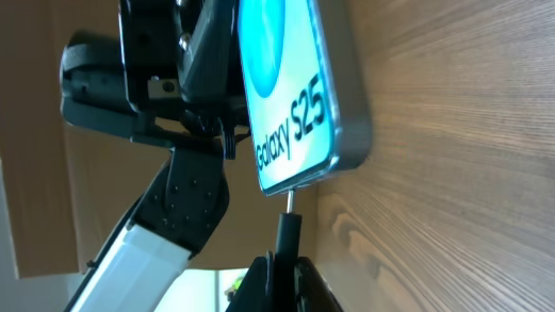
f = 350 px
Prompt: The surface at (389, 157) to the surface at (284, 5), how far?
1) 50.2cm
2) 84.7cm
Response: 1)

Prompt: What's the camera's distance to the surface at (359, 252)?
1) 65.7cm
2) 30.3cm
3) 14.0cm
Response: 1)

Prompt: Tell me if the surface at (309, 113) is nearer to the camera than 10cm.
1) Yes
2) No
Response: 1)

